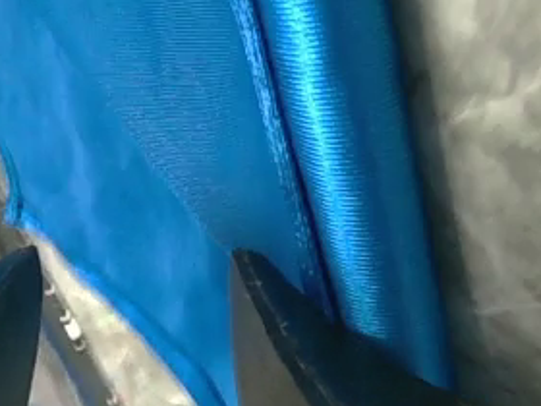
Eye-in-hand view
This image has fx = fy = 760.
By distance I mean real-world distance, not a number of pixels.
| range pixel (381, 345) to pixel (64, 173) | 15.4 cm. |
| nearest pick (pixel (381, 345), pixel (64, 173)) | Pixel (381, 345). |
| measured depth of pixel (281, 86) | 10.0 cm. |
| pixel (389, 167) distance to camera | 9.6 cm. |
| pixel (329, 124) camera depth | 9.3 cm. |
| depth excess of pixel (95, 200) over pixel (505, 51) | 13.6 cm. |
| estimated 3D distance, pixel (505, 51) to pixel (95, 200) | 15.6 cm. |
